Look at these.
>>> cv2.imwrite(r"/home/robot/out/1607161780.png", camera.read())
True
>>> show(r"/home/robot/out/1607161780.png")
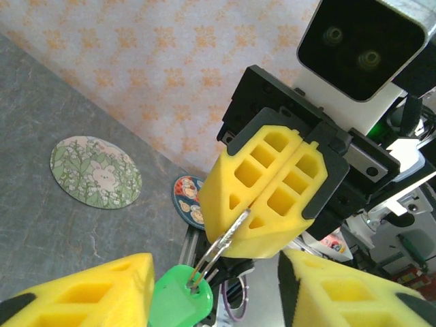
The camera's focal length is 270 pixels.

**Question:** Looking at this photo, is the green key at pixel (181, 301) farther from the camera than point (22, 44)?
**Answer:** no

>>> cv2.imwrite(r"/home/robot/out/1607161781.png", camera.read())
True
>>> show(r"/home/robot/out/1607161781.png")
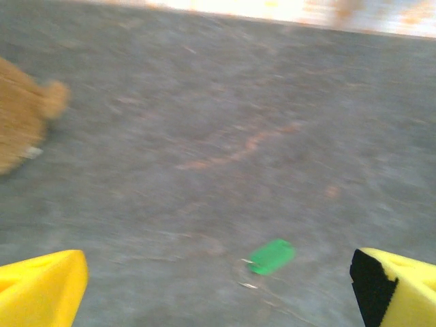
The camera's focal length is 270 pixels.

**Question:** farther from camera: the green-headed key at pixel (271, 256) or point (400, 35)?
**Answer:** point (400, 35)

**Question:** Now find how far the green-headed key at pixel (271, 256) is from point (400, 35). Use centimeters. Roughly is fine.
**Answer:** around 54 centimeters

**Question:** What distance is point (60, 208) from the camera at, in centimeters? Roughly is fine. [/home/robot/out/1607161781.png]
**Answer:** around 27 centimeters

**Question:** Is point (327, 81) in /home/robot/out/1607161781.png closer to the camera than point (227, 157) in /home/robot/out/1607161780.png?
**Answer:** no

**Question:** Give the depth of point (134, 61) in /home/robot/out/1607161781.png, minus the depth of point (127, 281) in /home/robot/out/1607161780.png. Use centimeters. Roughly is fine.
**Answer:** 32 centimeters

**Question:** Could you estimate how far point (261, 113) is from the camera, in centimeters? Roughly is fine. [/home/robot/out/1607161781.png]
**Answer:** around 37 centimeters

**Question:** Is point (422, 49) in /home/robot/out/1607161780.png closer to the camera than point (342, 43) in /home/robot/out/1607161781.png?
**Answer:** yes

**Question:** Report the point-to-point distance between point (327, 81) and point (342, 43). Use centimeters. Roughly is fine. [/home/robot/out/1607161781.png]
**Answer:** around 12 centimeters

